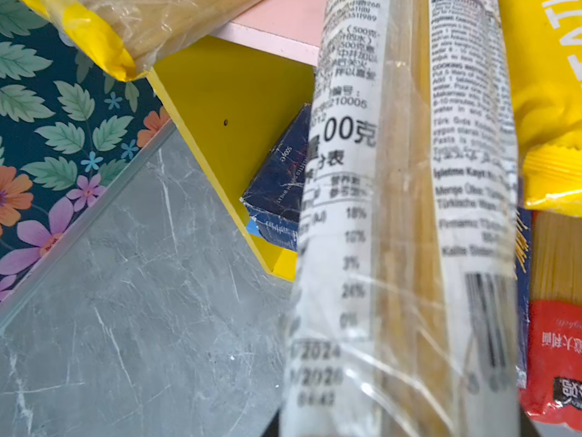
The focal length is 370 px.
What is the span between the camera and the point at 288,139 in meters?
0.421

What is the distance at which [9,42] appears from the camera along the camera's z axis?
578 mm

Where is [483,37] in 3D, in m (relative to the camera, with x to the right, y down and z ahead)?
(0.059, -0.053, 0.100)

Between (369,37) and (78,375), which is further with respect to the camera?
(78,375)

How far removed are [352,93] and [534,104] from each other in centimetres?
7.6

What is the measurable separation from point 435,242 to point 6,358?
66.6 centimetres

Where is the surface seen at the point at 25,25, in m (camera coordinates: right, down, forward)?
(-0.337, -0.244, 0.582)

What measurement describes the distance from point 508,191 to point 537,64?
0.253 feet

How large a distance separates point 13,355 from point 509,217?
0.672m

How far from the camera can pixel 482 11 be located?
0.352 ft

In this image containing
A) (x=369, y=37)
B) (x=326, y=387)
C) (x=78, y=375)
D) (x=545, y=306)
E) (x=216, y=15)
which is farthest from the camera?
(x=78, y=375)

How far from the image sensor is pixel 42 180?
68.6 cm

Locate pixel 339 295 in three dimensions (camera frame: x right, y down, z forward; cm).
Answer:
(1.0, 1.3, 7.0)

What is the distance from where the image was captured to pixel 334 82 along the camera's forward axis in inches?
4.04

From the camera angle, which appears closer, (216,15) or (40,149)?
(216,15)

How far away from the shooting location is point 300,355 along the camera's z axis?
70 millimetres

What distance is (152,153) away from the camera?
2.474ft

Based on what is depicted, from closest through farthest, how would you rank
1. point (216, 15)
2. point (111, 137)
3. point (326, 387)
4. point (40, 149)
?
point (326, 387) → point (216, 15) → point (40, 149) → point (111, 137)

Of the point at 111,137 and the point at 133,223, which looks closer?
the point at 133,223

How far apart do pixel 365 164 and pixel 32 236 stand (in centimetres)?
73.7

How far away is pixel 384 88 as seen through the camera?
3.81 inches

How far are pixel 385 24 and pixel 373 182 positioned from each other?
5.9 centimetres

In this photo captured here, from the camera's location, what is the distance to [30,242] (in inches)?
27.83
